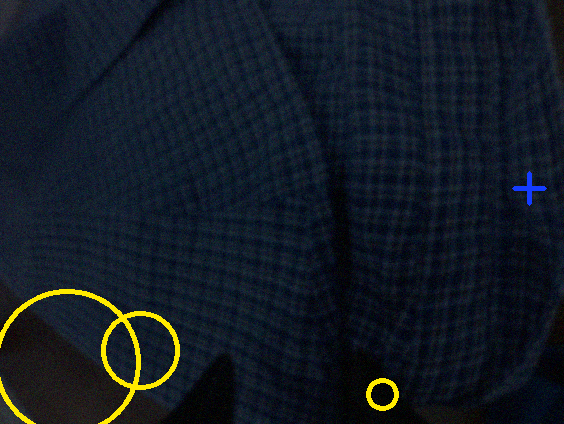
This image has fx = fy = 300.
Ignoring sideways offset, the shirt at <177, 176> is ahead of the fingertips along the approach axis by 6.4 cm.
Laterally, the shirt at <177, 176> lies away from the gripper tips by 5.3 cm left.
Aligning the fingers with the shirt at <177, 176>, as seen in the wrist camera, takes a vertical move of 4.8 cm up.
